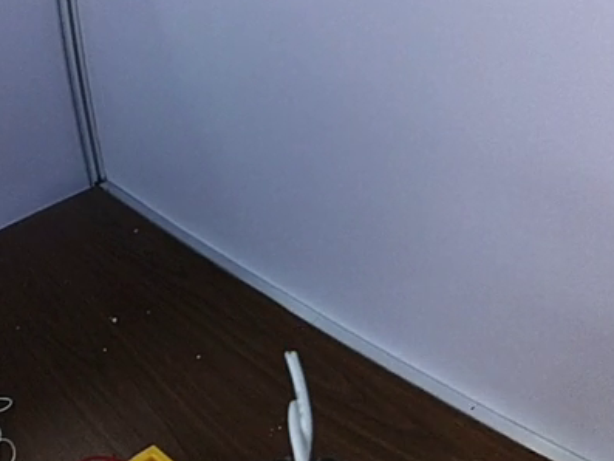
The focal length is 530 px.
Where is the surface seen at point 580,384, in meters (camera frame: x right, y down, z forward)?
(0.272, 0.155, 0.459)

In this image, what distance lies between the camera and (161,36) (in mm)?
686

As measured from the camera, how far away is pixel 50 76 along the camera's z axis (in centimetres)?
86.7

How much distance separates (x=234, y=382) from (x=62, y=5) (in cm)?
71.7

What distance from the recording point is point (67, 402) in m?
0.54

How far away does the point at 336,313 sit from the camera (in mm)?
676

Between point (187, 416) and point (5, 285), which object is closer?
point (187, 416)

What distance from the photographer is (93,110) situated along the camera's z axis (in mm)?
927

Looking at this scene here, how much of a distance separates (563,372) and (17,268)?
30.25 inches

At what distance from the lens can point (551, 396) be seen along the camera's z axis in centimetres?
48.9

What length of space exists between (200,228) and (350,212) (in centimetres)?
32.0

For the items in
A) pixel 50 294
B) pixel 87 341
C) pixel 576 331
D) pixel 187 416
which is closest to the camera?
pixel 576 331

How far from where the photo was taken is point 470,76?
0.42 meters

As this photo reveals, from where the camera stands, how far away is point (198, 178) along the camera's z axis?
76.6cm

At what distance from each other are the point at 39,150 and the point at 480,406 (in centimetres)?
86.6

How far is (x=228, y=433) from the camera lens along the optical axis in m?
0.52

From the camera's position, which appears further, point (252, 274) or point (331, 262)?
point (252, 274)

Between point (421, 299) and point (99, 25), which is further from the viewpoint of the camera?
point (99, 25)

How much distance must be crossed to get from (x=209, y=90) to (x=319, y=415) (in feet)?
1.39

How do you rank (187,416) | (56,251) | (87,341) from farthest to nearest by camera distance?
(56,251)
(87,341)
(187,416)

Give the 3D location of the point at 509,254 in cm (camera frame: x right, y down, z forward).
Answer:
(18.8, 2.4, 46.5)

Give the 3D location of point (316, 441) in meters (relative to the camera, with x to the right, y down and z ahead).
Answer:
(0.010, 0.221, 0.520)

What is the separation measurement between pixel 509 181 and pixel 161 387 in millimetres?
432
